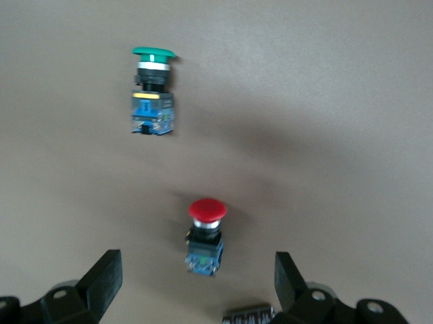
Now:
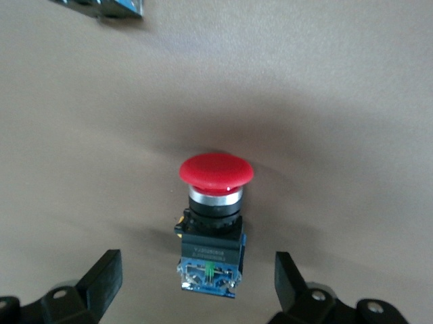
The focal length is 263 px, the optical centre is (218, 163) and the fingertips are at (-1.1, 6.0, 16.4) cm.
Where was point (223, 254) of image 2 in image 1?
[209, 253]
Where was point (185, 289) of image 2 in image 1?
[188, 271]
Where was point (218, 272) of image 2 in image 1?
[207, 262]
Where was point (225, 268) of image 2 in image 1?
[211, 260]
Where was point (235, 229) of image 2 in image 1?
[216, 240]
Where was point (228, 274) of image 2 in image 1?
[212, 263]
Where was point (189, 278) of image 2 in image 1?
[191, 265]
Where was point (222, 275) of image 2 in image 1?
[209, 264]
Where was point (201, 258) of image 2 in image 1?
[198, 254]
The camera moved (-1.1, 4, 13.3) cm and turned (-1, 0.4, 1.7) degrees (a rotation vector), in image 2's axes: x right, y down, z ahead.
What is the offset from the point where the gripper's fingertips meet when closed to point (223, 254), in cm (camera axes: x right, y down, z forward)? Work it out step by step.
In image 1: (209, 253)
Lens distortion: small
Corrected for the turn = (209, 253) rotated by (1, -0.4, -1.7) degrees = (210, 248)
Disparity in x = 210 - 223 = -13 px
Pixels from centre = 210 - 218 = -8 px
Depth = (focal length × move right - pixels from centre × move ahead) / disparity = (263 × (-1.1) - (-8) × 13.3) / (-13) = (-289.3 - (-106.4)) / (-13) = -182.9 / (-13) = 14.1 cm
Right of the camera = (x - centre x) × depth / focal length = (223 - 218) × 14.1 / 263 = 0.3 cm
Down from the camera = (y - centre y) × depth / focal length = (254 - 163) × 14.1 / 263 = 4.9 cm
Offset = (right, down, depth) - fingertips = (0.3, 4.9, 14.1) - (-1.1, 6.0, 16.4) = (1.4, -1.1, -2.3) cm
Between the fingers? maybe
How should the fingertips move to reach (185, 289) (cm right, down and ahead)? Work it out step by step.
In image 1: (188, 271)
Lens distortion: small
Corrected for the turn = (188, 271) rotated by (1, -0.4, -1.7) degrees = (189, 267)
Disparity in y = 267 - 289 = -22 px
Pixels from centre = 267 - 163 = 104 px
Depth = (focal length × move down - pixels from centre × move ahead) / disparity = (263 × 4 - 104 × 13.3) / (-22) = (1052 - 1383.2) / (-22) = -331.2 / (-22) = 15.1 cm
Right of the camera = (x - centre x) × depth / focal length = (185 - 218) × 15.1 / 263 = -1.9 cm
Down from the camera = (y - centre y) × depth / focal length = (289 - 163) × 15.1 / 263 = 7.2 cm
Offset = (right, down, depth) - fingertips = (-1.9, 7.2, 15.1) - (-1.1, 6.0, 16.4) = (-0.8, 1.2, -1.3) cm
Between the fingers? maybe
